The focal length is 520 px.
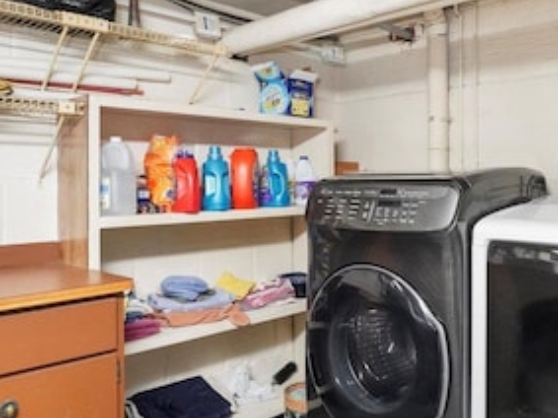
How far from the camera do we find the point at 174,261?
8.86ft

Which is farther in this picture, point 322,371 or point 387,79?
point 387,79

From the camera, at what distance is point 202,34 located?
2640 millimetres

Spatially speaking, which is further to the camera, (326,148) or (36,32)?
(326,148)

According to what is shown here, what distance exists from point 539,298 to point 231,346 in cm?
183

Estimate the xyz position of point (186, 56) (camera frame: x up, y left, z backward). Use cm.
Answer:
(77, 43, -270)

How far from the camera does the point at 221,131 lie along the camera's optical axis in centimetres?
282

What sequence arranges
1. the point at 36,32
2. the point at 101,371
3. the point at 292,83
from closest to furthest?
the point at 101,371, the point at 36,32, the point at 292,83

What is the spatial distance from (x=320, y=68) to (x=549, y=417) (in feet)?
8.01

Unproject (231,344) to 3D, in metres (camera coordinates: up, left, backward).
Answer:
(-0.70, 0.21, -2.90)

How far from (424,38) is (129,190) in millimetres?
1657

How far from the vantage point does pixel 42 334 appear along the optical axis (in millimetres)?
1685

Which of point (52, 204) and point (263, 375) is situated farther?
point (263, 375)

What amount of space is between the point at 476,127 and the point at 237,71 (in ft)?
4.28

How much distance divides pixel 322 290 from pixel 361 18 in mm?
1066

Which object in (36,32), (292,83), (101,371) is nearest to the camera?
(101,371)

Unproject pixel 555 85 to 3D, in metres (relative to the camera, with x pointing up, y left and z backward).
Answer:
(0.56, -1.26, -2.18)

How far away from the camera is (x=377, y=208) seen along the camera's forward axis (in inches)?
70.9

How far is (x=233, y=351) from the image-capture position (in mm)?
2907

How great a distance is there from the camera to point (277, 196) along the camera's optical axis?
8.73 ft

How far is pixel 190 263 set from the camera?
9.03ft

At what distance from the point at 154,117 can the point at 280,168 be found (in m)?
0.63

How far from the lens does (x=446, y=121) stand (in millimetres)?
2563
